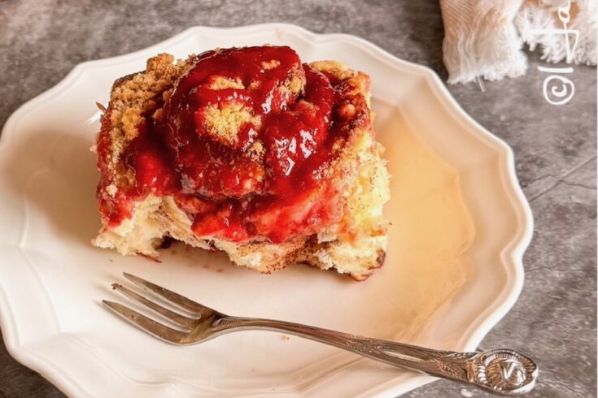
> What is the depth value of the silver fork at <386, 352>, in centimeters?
Approx. 47.8 centimeters.
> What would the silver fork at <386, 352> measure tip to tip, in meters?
Approx. 0.143 meters.
